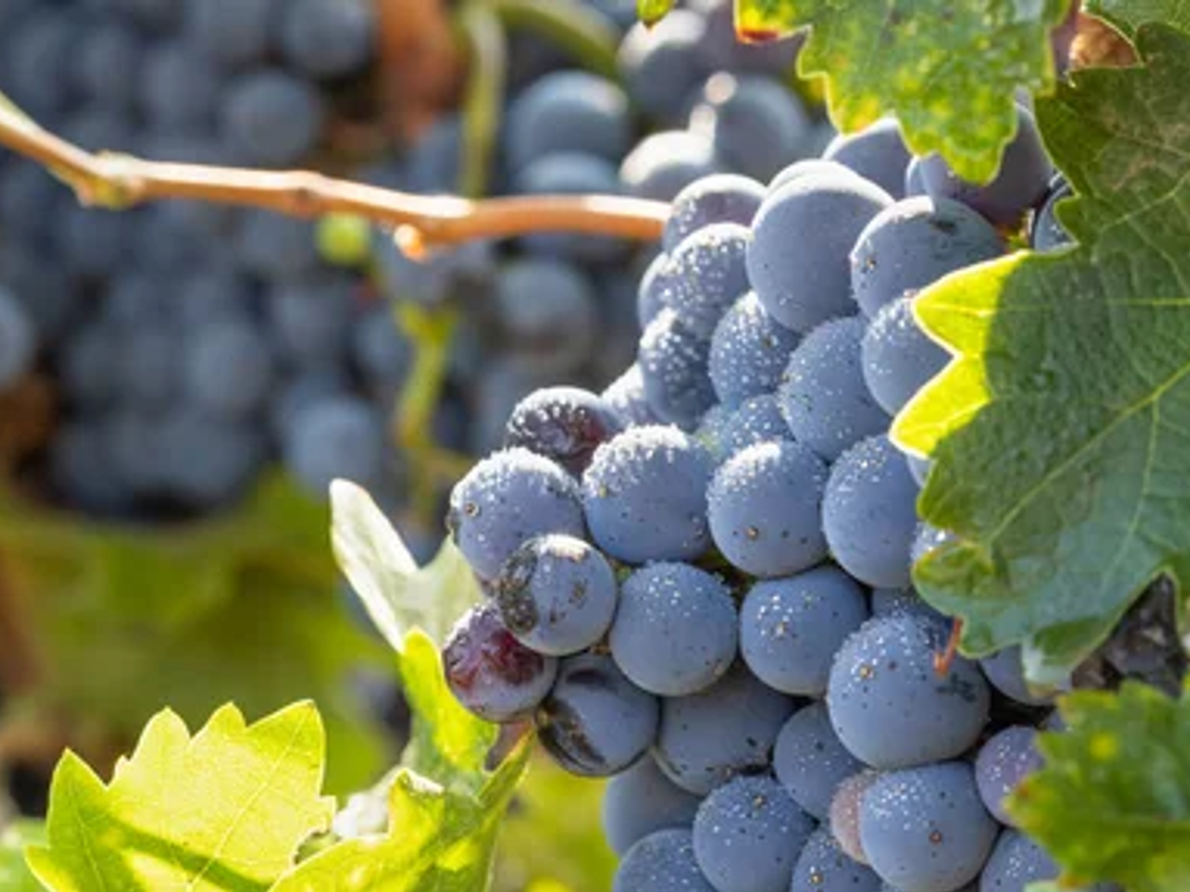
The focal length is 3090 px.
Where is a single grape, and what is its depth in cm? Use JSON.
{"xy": [905, 694], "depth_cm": 26.1}
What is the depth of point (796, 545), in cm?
27.1
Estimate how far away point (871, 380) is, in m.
0.265
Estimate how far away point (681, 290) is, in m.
0.295
